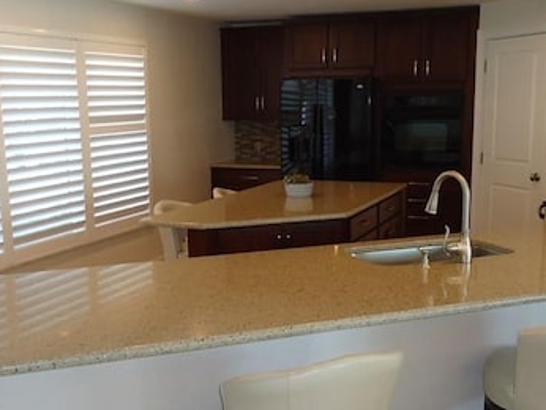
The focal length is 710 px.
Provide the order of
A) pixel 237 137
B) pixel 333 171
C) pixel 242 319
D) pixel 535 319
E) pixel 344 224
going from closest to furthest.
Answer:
pixel 242 319 < pixel 535 319 < pixel 344 224 < pixel 333 171 < pixel 237 137

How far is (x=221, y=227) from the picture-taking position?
12.8 ft

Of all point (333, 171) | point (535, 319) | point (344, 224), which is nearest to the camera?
point (535, 319)

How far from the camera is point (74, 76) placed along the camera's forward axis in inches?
204

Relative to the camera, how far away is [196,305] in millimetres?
2259

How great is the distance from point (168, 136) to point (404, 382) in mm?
4234

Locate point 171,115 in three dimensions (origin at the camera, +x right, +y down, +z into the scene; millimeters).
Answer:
(-907, -789, 6375)

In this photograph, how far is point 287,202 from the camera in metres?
4.61

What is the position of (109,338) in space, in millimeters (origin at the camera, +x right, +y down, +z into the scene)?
(-456, 373, 1962)

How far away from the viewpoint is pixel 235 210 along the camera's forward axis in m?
4.29

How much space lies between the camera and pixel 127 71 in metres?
5.74

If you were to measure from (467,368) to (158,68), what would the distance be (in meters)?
4.29

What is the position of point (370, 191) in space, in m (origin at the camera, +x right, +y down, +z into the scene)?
(0.70, -0.09, 5.12)

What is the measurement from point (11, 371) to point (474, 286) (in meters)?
1.51

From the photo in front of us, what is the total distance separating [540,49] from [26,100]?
3.71 metres

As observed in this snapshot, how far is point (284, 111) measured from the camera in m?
6.28

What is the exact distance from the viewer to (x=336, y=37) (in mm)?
6410

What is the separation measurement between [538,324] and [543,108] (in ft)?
9.98

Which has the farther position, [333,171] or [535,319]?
[333,171]

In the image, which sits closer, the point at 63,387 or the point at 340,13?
the point at 63,387

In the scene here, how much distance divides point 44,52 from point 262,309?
3.35 meters

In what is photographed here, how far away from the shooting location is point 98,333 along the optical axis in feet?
6.58

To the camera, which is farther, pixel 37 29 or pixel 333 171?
pixel 333 171
